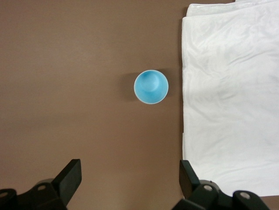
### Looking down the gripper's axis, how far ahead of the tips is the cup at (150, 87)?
11.8 inches

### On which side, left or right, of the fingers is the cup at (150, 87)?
Right

